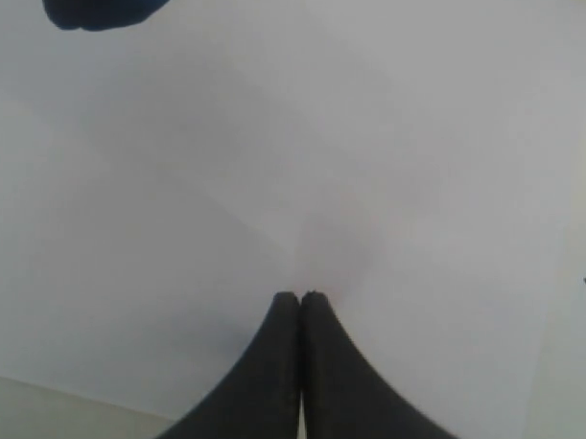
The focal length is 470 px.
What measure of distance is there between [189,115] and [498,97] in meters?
0.11

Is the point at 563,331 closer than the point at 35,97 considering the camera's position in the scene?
No

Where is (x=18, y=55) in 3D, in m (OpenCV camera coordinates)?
(-0.065, -0.039, 0.111)

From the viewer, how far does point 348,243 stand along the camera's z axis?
0.14 meters

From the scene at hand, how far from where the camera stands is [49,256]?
0.364ft

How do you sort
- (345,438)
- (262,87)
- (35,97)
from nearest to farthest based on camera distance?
(345,438), (35,97), (262,87)

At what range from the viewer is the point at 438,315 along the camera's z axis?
15.0 centimetres

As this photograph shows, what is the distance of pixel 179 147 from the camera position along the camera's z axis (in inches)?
4.89

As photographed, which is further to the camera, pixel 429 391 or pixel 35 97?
pixel 429 391

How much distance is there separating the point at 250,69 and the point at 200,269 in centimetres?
5.8

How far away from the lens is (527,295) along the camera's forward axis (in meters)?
0.16

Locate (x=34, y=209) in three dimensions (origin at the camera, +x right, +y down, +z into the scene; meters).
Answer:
(-0.060, -0.002, 0.110)

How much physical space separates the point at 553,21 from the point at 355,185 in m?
0.11

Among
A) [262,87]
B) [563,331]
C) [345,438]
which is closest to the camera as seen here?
[345,438]

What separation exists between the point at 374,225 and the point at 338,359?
66mm

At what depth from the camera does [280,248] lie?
133 mm

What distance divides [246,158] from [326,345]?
0.06 metres

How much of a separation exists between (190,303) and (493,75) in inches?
5.11

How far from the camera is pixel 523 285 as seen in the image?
0.539 feet

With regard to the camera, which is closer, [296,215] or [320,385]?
[320,385]

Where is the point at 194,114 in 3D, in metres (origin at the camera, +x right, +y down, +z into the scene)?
(-0.027, -0.028, 0.126)

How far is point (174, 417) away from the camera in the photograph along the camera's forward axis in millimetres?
119

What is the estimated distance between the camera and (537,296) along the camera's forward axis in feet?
0.55
